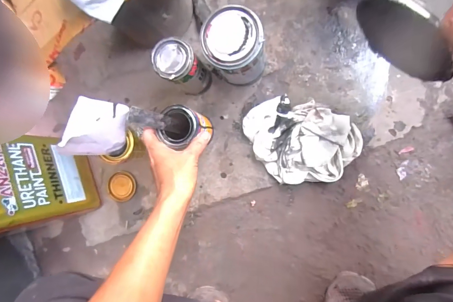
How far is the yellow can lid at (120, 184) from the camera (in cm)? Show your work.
Opposite edges: (122, 171), (122, 201)
True size ≈ 6.8 cm
Size in the image = 201 - 171 = 30 px
Focal length ≈ 290 px
Distance from the camera = focal length * true size / size in the image = 290 * 6.8 / 30 = 65.7 cm
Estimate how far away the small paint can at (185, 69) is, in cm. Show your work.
Opposite edges: (153, 48), (211, 85)
True size ≈ 13.2 cm
Size in the image = sqrt((211 - 153)^2 + (85 - 48)^2) = 69 px
Distance from the camera = focal length * true size / size in the image = 290 * 13.2 / 69 = 55.5 cm
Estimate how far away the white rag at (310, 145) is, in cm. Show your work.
Opposite edges: (245, 136), (362, 136)
True size ≈ 23.2 cm
Size in the image = 362 - 245 = 117 px
Distance from the camera = focal length * true size / size in the image = 290 * 23.2 / 117 = 57.5 cm
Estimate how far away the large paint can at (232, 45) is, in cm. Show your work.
Opposite edges: (233, 4), (233, 85)
True size ≈ 14.9 cm
Size in the image = 85 - 4 = 81 px
Distance from the camera = focal length * true size / size in the image = 290 * 14.9 / 81 = 53.3 cm
